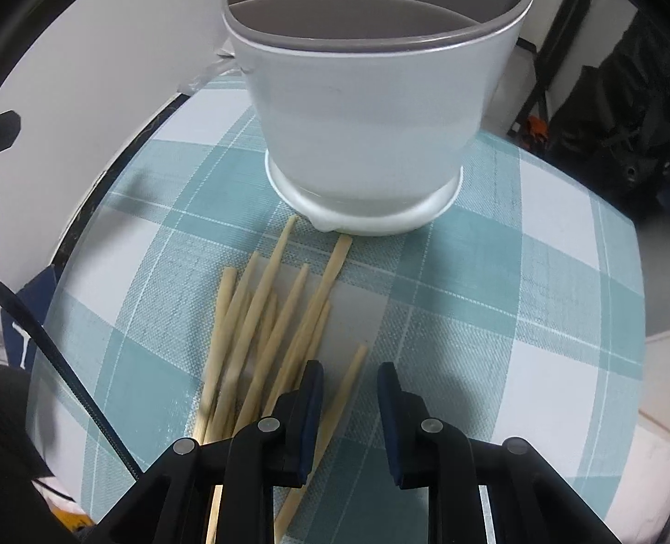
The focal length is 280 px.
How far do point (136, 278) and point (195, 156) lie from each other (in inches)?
3.67

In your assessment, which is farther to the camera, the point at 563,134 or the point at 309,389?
the point at 563,134

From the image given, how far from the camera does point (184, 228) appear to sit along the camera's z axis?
15.2 centimetres

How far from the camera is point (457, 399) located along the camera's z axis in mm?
112

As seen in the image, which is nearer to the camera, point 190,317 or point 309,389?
point 309,389

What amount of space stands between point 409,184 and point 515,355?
102mm

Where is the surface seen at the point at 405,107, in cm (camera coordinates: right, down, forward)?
(1.7, -4.1, 6.0)

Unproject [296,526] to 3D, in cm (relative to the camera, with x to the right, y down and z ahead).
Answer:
(-2.0, 11.7, 9.1)

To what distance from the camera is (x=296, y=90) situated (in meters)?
0.066

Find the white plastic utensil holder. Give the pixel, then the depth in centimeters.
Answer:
(367,130), 7.1 centimeters

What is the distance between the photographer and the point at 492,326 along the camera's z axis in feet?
0.410

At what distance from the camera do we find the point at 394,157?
0.079m

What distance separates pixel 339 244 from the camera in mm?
137

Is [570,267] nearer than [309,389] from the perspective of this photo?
No

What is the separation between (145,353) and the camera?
12.4cm

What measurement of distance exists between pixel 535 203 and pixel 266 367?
0.193m

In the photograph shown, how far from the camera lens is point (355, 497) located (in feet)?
0.317

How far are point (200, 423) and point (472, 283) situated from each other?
0.495 feet

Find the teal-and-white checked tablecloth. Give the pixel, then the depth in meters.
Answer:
(550,300), 0.130 meters

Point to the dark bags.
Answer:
(629,130)
